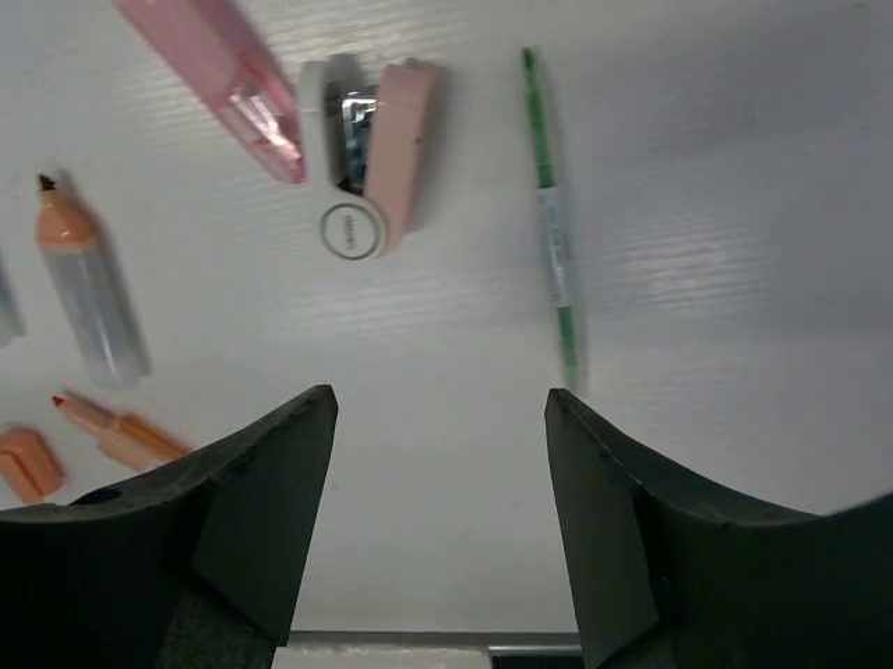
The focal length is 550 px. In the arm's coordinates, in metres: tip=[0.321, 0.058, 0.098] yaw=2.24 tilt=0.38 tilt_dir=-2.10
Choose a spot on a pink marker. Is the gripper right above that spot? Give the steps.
Pink marker: pixel (203, 38)
Going straight down, the gripper lands at: (475, 277)
Offset right in the picture ≈ -0.090 m
Offset up in the picture ≈ 0.086 m
Picture right, in the arm's axes = (cos(yaw), sin(yaw)) = (cos(2.24), sin(2.24)) = (-0.620, 0.784)
Picture up, in the arm's axes = (-sin(yaw), cos(yaw)) = (-0.784, -0.620)
Move = offset right × picture right + offset up × picture up = -0.090 × (-0.620, 0.784) + 0.086 × (-0.784, -0.620) = (-0.012, -0.124) m
Target = tip + move = (0.321, 0.058) + (-0.012, -0.124) = (0.309, -0.066) m
Distance to move = √((-0.012)² + (-0.124)²) = 0.125 m
Lined up (within 0.02 m)? 0.125 ≥ 0.02, so no
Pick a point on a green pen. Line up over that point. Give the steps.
Green pen: pixel (553, 219)
Going straight down, the gripper lands at: (475, 277)
Offset right in the picture ≈ 0.029 m
Offset up in the picture ≈ 0.027 m
Picture right, in the arm's axes = (cos(yaw), sin(yaw)) = (cos(2.24), sin(2.24)) = (-0.620, 0.784)
Picture up, in the arm's axes = (-sin(yaw), cos(yaw)) = (-0.784, -0.620)
Move = offset right × picture right + offset up × picture up = 0.029 × (-0.620, 0.784) + 0.027 × (-0.784, -0.620) = (-0.039, 0.006) m
Target = tip + move = (0.321, 0.058) + (-0.039, 0.006) = (0.282, 0.064) m
Distance to move = √((-0.039)² + 0.006²) = 0.039 m
Lined up before moving (within 0.02 m)? 0.039 ≥ 0.02, so no
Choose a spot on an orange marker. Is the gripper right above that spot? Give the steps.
Orange marker: pixel (129, 439)
Going straight down, the gripper lands at: (475, 277)
Offset right in the picture ≈ -0.179 m
Offset up in the picture ≈ -0.101 m
Picture right, in the arm's axes = (cos(yaw), sin(yaw)) = (cos(2.24), sin(2.24)) = (-0.620, 0.784)
Picture up, in the arm's axes = (-sin(yaw), cos(yaw)) = (-0.784, -0.620)
Move = offset right × picture right + offset up × picture up = -0.179 × (-0.620, 0.784) + (-0.101) × (-0.784, -0.620) = (0.190, -0.078) m
Target = tip + move = (0.321, 0.058) + (0.190, -0.078) = (0.511, -0.020) m
Distance to move = √(0.190² + (-0.078)²) = 0.205 m
Lined up (within 0.02 m)? 0.205 ≥ 0.02, so no
